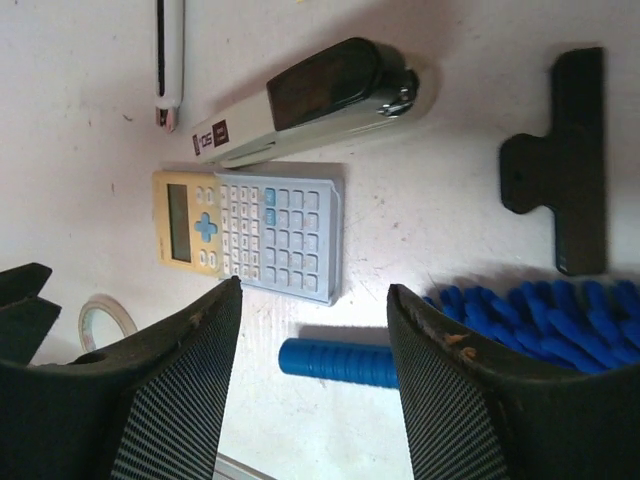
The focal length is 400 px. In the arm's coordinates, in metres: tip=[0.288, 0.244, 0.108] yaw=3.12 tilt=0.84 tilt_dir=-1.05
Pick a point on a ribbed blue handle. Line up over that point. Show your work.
Ribbed blue handle: at (318, 359)
Going straight down, the gripper lands at: (401, 248)
Offset right in the picture: about -0.043 m
Offset up in the picture: about -0.073 m
Picture right, in the arm's axes = (cos(yaw), sin(yaw)) = (cos(3.12), sin(3.12)) = (-1.000, 0.022)
Picture up, in the arm's axes = (-sin(yaw), cos(yaw)) = (-0.022, -1.000)
Move = offset right * picture right + offset up * picture up = -0.043 * (-1.000, 0.022) + (-0.073) * (-0.022, -1.000) = (0.045, 0.072) m
Goal = tip + move = (0.288, 0.244) + (0.045, 0.072) = (0.333, 0.316) m
Distance to move = sqrt(0.045^2 + 0.072^2) = 0.085 m
Lined up before moving (within 0.02 m)? 0.085 >= 0.02, so no
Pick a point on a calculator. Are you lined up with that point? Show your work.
Calculator: at (265, 229)
Going straight down, the gripper lands at: (401, 248)
Offset right in the picture: about -0.086 m
Offset up in the picture: about 0.006 m
Picture right, in the arm's axes = (cos(yaw), sin(yaw)) = (cos(3.12), sin(3.12)) = (-1.000, 0.022)
Picture up, in the arm's axes = (-sin(yaw), cos(yaw)) = (-0.022, -1.000)
Move = offset right * picture right + offset up * picture up = -0.086 * (-1.000, 0.022) + 0.006 * (-0.022, -1.000) = (0.086, -0.008) m
Goal = tip + move = (0.288, 0.244) + (0.086, -0.008) = (0.374, 0.236) m
Distance to move = sqrt(0.086^2 + (-0.008)^2) = 0.086 m
Lined up (within 0.02 m)? 0.086 >= 0.02, so no
